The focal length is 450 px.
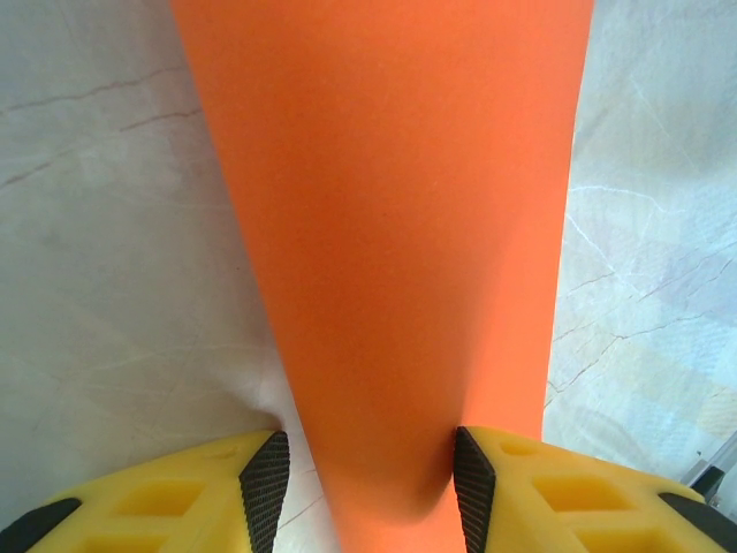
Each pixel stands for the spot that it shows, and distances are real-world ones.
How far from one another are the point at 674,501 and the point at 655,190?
0.379ft

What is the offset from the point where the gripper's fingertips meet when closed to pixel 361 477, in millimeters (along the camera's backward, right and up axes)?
(-12, -1, -11)

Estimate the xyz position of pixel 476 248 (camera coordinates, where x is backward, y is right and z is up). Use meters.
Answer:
(-0.099, 0.025, 0.007)

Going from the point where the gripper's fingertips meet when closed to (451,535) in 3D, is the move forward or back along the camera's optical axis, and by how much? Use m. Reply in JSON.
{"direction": "forward", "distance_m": 0.038}

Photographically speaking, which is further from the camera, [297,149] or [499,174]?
[499,174]

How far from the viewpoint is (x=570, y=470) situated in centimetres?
7.0

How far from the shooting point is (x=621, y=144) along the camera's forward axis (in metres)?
0.123

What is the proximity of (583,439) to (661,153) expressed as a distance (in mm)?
121

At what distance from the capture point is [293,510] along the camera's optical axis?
0.102 m

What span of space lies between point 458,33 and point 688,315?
0.659 ft

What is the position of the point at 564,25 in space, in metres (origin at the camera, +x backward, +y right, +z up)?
(-0.091, 0.041, 0.051)

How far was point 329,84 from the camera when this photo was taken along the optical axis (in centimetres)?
6.7

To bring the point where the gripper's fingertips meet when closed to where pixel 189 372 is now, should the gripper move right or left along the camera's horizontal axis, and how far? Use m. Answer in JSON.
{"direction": "left", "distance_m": 0.029}

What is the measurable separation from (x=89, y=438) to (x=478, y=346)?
0.084 meters

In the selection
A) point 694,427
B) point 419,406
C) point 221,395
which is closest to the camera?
point 221,395

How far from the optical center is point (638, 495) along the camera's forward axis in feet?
0.203

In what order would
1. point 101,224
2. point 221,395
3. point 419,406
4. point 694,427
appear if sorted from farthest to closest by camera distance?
point 694,427 > point 419,406 > point 221,395 > point 101,224

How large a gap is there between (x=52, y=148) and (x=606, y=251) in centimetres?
14.3

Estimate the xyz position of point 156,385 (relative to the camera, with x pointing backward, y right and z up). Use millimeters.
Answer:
(-72, -33, -17)

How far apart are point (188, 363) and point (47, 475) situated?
0.083 ft

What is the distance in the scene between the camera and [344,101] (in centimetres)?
6.9

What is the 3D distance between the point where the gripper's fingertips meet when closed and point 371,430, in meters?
0.006

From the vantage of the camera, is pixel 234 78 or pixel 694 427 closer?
pixel 234 78

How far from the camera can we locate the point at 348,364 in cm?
8.9

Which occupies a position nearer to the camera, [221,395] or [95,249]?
[95,249]

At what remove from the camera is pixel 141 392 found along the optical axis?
71 millimetres

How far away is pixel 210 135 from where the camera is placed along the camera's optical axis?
0.062 metres
